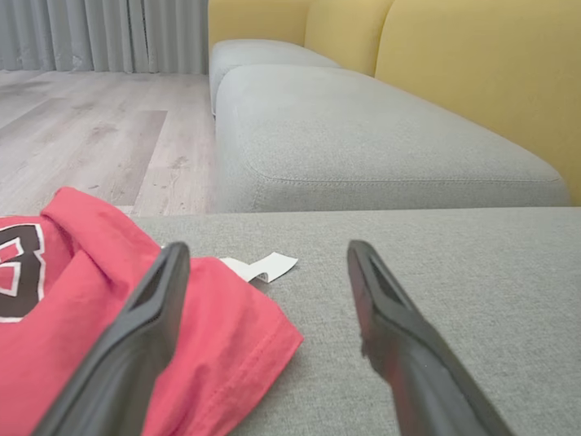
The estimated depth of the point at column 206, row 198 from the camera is 125.2 cm.
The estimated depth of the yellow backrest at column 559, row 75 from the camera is 76.1 cm.
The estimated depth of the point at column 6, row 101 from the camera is 216.4 cm.
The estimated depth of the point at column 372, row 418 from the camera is 18.4 cm.
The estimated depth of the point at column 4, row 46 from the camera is 298.8 cm.
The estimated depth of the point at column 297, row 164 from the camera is 60.1 cm.
